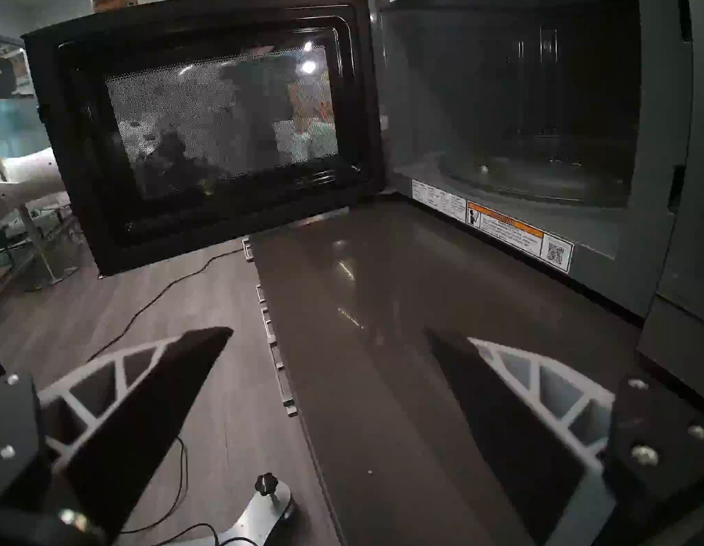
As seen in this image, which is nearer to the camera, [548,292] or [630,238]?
[630,238]

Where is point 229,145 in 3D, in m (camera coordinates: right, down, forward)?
(-0.155, -0.163, 0.403)

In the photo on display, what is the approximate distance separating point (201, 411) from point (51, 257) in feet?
9.696

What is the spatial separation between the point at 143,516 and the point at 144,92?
1181 mm

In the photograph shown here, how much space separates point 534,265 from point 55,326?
8.334 feet

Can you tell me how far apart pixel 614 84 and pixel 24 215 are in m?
3.403

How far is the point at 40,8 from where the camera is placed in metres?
2.696

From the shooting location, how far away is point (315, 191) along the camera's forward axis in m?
0.473

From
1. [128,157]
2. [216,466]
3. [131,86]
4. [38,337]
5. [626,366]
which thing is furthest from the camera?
[38,337]

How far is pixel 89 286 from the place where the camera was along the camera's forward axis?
2231 mm

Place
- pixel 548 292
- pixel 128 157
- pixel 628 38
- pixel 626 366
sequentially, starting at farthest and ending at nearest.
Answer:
1. pixel 628 38
2. pixel 128 157
3. pixel 548 292
4. pixel 626 366

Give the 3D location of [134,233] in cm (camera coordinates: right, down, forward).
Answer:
(-26.6, -4.6, 37.8)

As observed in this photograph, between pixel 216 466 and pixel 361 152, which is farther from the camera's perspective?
pixel 216 466

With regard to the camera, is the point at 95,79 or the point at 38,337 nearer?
the point at 95,79

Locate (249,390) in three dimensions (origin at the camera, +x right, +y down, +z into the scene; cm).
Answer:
(-40.3, 47.3, 132.7)

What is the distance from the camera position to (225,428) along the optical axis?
1.176 metres

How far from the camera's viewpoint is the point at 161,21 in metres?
0.302

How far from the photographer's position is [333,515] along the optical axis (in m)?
0.156

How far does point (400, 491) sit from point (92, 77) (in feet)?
1.515

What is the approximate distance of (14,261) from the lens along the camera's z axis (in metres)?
2.620

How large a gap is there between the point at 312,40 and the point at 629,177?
0.415 meters

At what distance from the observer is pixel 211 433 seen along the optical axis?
1.158 metres

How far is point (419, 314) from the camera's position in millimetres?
280
